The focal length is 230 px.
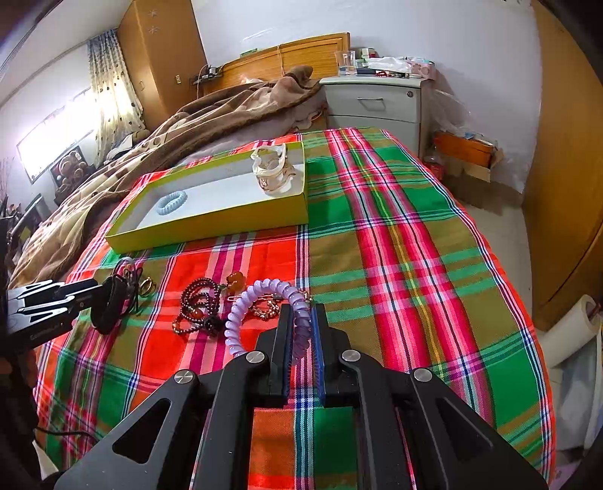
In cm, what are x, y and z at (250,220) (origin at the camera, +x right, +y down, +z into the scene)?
(-4.7, -3.1, 21.5)

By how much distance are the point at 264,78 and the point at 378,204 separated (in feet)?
5.185

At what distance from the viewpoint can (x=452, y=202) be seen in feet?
0.667

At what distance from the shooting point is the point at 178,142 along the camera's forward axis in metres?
0.585

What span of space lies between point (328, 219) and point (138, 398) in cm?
22.8

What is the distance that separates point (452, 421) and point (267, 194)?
0.270 meters

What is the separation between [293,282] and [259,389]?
0.112 meters

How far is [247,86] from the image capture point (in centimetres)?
114.9

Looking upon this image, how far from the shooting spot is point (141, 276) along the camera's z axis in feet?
0.693

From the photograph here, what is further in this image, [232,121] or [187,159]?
[232,121]

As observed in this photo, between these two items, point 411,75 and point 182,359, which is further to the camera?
point 411,75

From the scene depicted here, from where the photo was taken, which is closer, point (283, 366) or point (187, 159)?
point (283, 366)

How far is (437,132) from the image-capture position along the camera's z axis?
2.626 ft

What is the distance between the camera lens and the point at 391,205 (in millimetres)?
217

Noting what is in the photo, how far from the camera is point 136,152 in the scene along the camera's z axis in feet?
2.995

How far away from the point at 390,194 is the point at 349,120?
2.461 ft

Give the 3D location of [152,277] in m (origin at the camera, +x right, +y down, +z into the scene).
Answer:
(-0.153, 0.025, 0.206)

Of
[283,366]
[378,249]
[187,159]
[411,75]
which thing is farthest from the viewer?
[411,75]

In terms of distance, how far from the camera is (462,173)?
82.5 cm

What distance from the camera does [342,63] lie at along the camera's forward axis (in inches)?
26.53

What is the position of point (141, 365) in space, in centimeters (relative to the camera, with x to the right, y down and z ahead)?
(-12.6, 9.0, 13.7)

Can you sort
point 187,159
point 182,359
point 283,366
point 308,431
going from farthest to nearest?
1. point 187,159
2. point 182,359
3. point 308,431
4. point 283,366

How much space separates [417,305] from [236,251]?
16.0cm
